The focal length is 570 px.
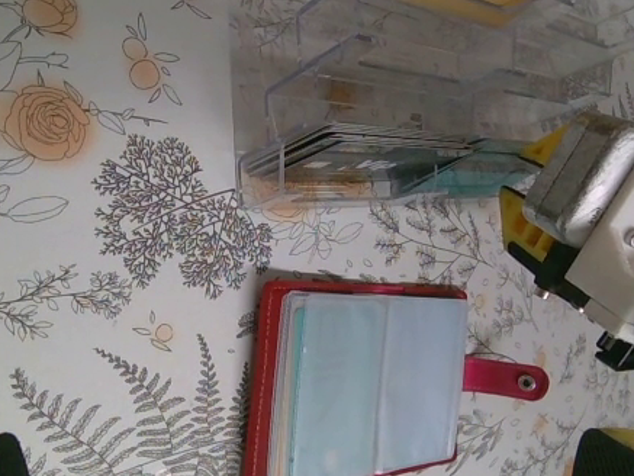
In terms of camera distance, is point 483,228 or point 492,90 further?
point 483,228

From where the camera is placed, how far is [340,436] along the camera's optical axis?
10.76 inches

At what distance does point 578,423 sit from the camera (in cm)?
46.2

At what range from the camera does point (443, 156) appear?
0.879 feet

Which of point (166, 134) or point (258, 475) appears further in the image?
point (258, 475)

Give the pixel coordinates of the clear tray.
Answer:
(459, 52)

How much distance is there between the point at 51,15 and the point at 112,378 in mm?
134

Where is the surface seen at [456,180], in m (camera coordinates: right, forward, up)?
(0.071, 0.294, 0.029)

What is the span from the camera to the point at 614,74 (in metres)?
0.500

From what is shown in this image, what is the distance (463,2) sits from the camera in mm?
225

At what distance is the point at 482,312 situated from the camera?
14.65 inches

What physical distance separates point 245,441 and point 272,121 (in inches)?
5.67

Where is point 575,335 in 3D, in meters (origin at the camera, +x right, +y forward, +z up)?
(0.205, 0.457, -0.078)

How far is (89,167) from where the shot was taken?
0.204m

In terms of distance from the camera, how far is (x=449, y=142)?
254 millimetres

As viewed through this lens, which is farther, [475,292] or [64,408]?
[475,292]

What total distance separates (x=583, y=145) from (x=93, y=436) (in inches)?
7.82

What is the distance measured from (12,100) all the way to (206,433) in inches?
5.91
